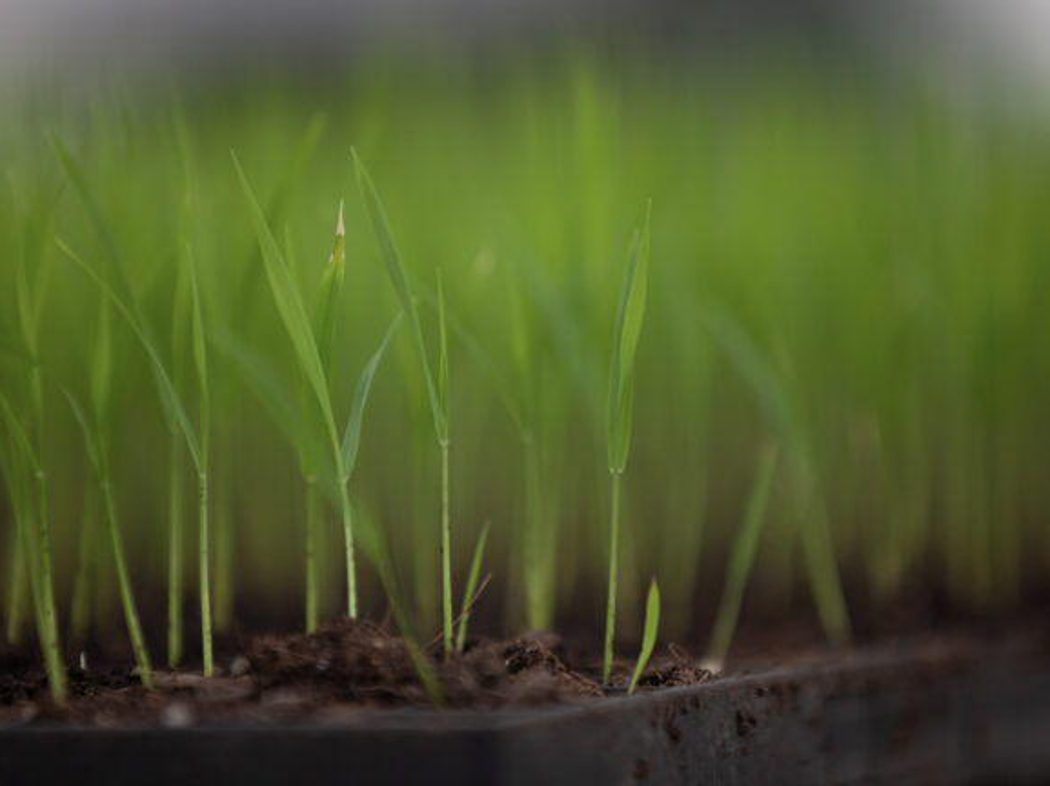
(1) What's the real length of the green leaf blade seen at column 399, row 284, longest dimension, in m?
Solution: 0.064 m.
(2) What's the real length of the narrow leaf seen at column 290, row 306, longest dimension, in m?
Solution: 0.069 m.
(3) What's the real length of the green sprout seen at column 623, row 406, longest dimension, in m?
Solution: 0.102 m.
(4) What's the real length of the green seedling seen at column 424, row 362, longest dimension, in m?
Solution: 0.107 m.
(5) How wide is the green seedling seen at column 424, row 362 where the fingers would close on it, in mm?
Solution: 5 mm.
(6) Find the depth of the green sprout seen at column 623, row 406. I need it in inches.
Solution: 15.4 in.
